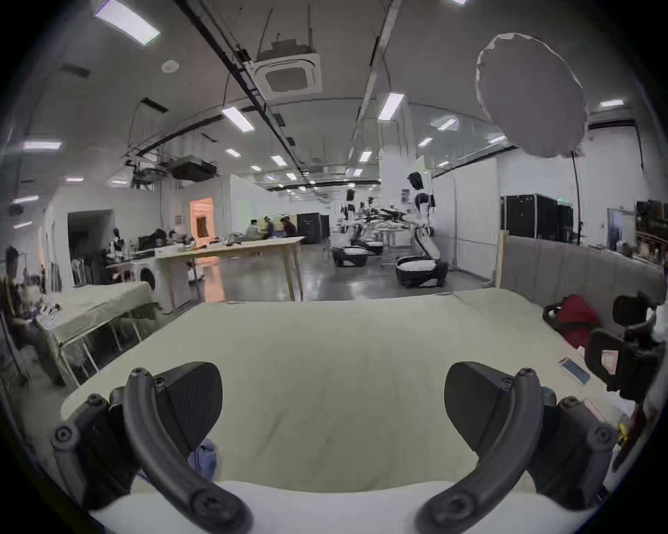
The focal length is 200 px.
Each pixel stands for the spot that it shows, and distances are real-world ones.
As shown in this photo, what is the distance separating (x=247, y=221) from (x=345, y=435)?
25.432 ft

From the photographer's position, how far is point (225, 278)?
3.79m

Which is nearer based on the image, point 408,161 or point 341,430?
point 341,430

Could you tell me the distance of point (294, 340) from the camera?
2.320 feet

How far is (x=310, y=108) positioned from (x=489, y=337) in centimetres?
717.9

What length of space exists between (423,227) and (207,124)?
498.0cm

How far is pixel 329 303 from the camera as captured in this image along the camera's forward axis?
1.06 meters

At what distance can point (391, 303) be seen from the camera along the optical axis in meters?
1.00

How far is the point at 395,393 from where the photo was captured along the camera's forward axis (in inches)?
16.68

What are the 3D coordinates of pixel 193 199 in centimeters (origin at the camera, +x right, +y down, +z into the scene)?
(-523.2, -257.1, 589.7)

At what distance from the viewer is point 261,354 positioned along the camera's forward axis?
62.0 cm

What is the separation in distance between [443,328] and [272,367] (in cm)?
64.7

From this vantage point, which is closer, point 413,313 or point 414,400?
point 414,400

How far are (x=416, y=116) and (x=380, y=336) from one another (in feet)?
25.01

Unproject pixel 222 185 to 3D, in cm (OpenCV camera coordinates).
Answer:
(-391.8, -288.4, 582.5)

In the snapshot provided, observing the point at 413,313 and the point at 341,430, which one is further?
the point at 413,313

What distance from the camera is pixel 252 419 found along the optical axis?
13.82 inches

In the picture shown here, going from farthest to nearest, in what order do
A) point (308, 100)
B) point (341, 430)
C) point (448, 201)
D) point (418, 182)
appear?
1. point (308, 100)
2. point (448, 201)
3. point (418, 182)
4. point (341, 430)

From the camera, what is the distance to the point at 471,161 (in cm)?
671.6

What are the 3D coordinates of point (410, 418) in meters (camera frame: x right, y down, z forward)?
(0.170, 0.337, 0.336)

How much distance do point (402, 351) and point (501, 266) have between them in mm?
985

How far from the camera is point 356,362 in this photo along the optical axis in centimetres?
56.5

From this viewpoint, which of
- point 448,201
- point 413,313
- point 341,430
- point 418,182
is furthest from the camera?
point 448,201
